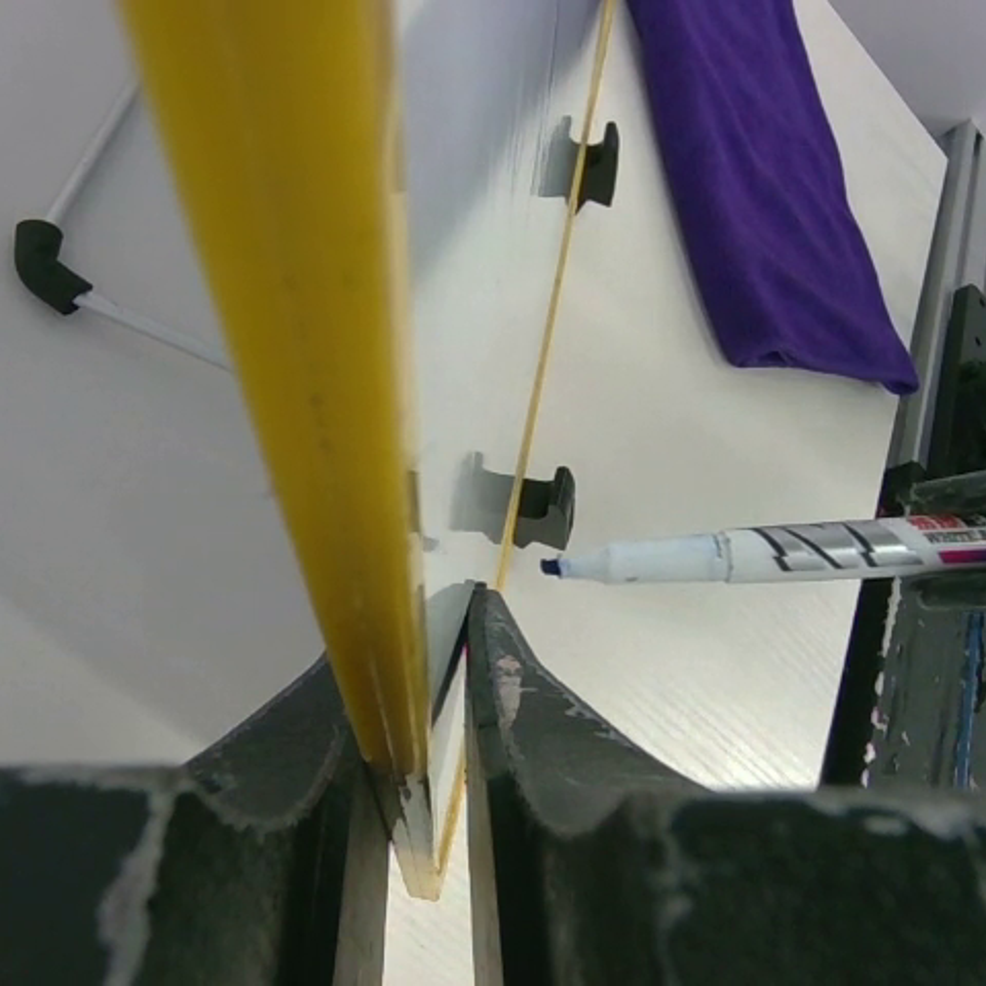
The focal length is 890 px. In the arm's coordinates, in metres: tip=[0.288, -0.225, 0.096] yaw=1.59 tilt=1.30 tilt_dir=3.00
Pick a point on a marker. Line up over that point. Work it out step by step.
Marker: at (892, 545)
Going straight down, the gripper lands at: (240, 689)
Offset right in the picture ≈ 0.067 m
Offset up in the picture ≈ 0.009 m
Picture right, in the arm's axes = (cos(yaw), sin(yaw)) = (cos(1.59), sin(1.59)) = (-0.019, 1.000)
Picture up, in the arm's axes = (-sin(yaw), cos(yaw)) = (-1.000, -0.019)
Move = offset right × picture right + offset up × picture up = 0.067 × (-0.019, 1.000) + 0.009 × (-1.000, -0.019) = (-0.010, 0.067) m
Target = tip + move = (0.288, -0.225) + (-0.010, 0.067) = (0.278, -0.158) m
Distance to move = √((-0.010)² + 0.067²) = 0.068 m
Lined up already (within 0.02 m)? 0.068 ≥ 0.02, so no
